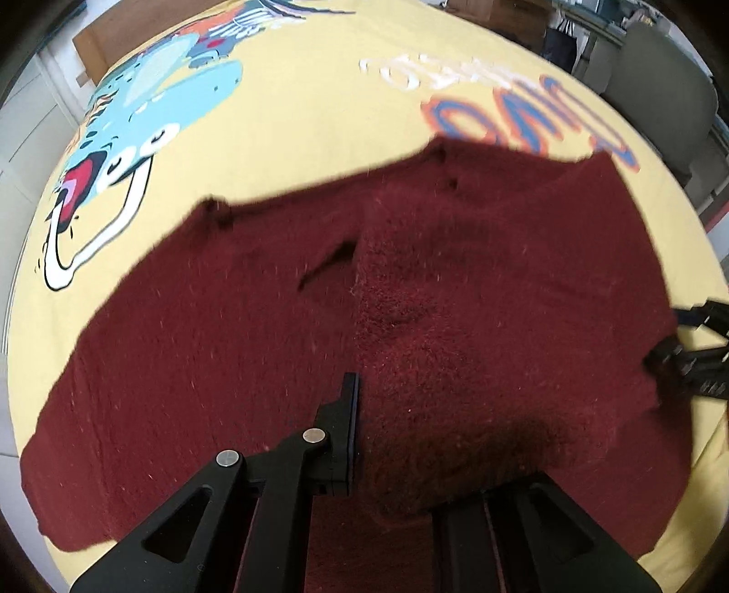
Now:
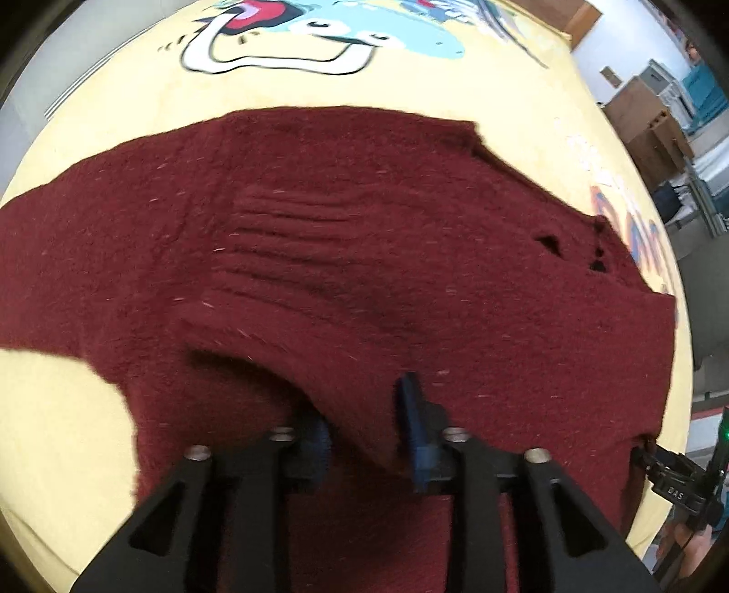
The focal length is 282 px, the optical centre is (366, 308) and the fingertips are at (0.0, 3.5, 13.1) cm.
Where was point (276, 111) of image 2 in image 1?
[95, 320]
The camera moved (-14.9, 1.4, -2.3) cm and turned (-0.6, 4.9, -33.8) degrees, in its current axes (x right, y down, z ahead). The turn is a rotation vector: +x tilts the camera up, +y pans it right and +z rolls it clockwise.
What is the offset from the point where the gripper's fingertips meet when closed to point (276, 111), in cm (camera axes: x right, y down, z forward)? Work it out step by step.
In image 1: (95, 320)
Lens distortion: too large to triangulate
Depth ≈ 14.9 cm
Right of the camera ≈ -6.1 cm
Down from the camera ≈ -13.2 cm
From the fingertips = (right, down, depth) - fingertips = (-6.1, -13.2, 14.9) - (0.0, 3.5, 13.1) = (-6.1, -16.7, 1.8) cm
Would the fingertips close on that exact spot? no
